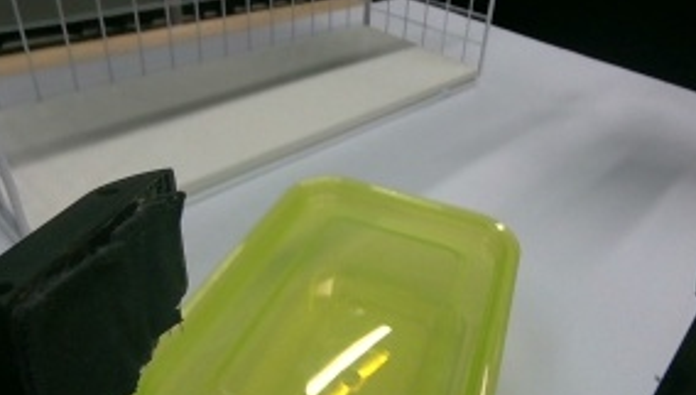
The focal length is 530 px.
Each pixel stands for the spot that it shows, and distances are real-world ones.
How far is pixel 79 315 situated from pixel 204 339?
7.44 inches

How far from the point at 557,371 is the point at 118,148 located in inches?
11.24

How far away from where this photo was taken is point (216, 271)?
0.881ft

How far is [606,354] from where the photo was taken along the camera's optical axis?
0.245 m

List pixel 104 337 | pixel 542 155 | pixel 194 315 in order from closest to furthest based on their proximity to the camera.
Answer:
pixel 104 337 < pixel 194 315 < pixel 542 155

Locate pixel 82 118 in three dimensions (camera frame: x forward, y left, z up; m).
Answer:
(0.376, 0.180, 0.054)

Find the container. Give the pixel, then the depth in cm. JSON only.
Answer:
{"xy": [339, 332], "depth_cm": 25.1}

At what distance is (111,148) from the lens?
13.66 inches

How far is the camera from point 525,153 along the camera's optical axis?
40.0cm

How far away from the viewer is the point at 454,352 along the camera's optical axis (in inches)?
9.59

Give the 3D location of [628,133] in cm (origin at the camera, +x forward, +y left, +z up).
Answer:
(43.8, -24.3, 5.5)

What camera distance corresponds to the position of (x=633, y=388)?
0.754ft

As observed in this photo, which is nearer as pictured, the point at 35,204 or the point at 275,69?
the point at 35,204

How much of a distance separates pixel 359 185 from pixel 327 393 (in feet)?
0.441

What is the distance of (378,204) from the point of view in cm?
32.0

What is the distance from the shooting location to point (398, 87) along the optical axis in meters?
0.454

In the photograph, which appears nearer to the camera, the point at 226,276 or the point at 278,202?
the point at 226,276

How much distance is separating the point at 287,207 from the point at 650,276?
21.2 centimetres
